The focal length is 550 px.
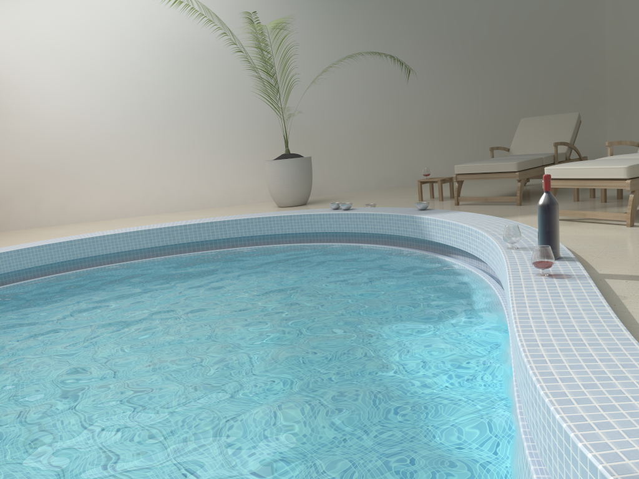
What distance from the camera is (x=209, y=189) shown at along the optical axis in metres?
8.37

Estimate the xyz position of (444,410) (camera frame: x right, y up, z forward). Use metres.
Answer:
(0.47, -0.65, 2.09)

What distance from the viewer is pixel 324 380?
2474 millimetres

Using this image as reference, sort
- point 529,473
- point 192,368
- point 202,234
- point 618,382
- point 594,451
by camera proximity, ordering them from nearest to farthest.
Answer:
1. point 594,451
2. point 618,382
3. point 529,473
4. point 192,368
5. point 202,234

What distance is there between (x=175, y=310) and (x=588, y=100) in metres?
7.93

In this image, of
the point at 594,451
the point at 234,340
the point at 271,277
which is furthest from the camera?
the point at 271,277

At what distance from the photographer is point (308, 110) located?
331 inches

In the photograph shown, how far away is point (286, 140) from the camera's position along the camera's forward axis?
7.48 meters

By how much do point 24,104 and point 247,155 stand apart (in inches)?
126

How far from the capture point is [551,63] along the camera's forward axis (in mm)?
8819

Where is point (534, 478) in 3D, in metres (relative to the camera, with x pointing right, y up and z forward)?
(0.63, -0.71, 1.63)

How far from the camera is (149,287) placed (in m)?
4.65

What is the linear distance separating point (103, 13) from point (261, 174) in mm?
3147

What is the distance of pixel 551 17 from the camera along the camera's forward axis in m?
8.70

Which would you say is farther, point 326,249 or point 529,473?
point 326,249

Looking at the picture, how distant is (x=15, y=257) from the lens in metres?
5.37

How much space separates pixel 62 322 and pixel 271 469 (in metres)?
2.61

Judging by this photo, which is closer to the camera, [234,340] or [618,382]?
[618,382]

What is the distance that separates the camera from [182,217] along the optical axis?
7.47 metres

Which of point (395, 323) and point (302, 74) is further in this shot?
point (302, 74)

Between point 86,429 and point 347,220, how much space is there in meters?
3.76

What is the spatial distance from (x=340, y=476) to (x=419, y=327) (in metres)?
1.41

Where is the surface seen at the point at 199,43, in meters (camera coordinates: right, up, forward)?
(-1.74, 2.85, 8.03)
